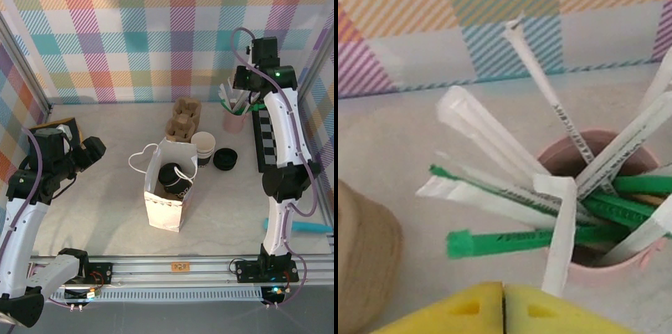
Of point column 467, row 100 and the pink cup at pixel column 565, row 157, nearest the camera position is point column 467, row 100.
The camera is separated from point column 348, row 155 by 0.480 m.
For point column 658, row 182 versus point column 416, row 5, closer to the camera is point column 658, row 182.
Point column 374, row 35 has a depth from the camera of 0.420 m.
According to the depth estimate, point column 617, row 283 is 0.410 m from the camera.
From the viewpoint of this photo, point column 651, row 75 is 0.476 m away.
